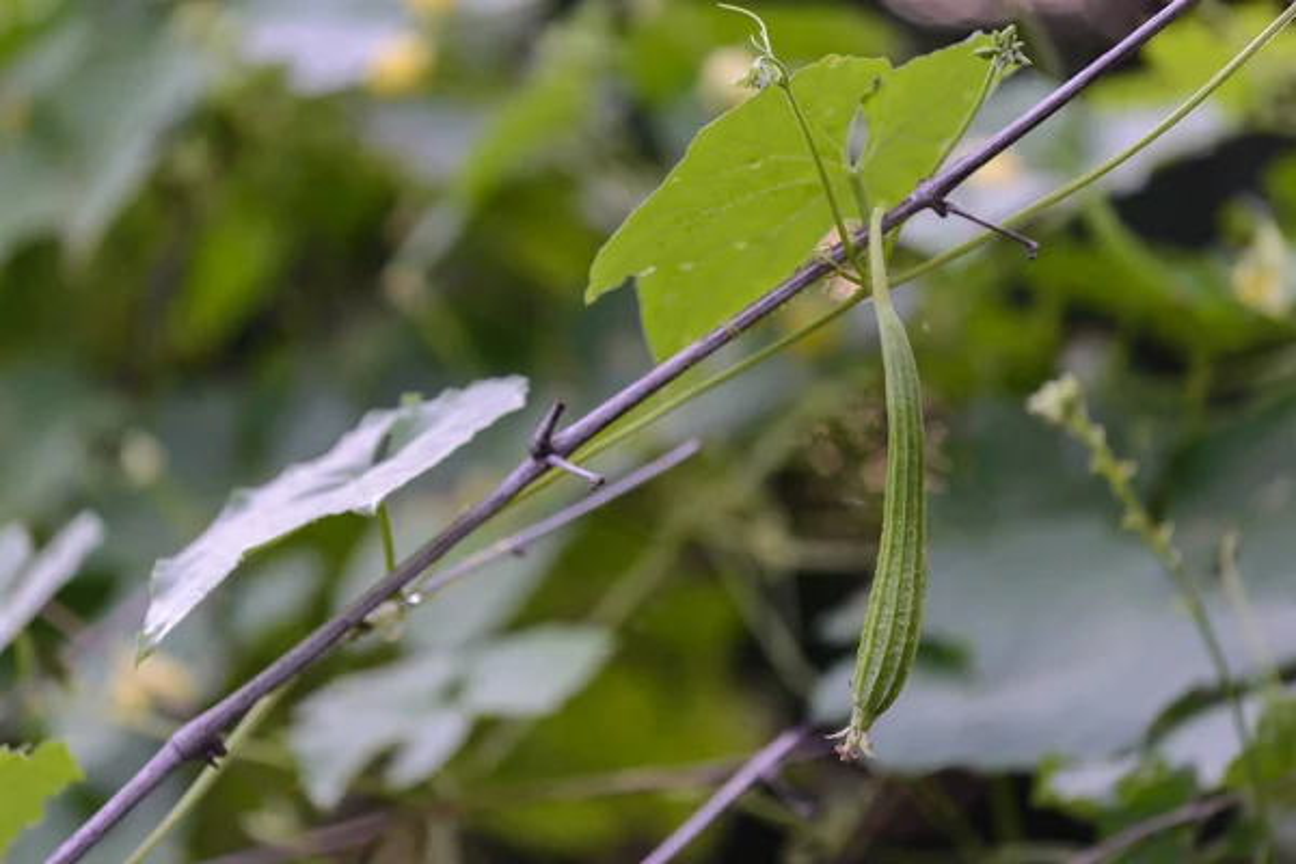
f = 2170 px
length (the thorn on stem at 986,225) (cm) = 4
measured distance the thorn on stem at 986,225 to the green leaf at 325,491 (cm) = 25
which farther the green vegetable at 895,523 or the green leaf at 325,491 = green leaf
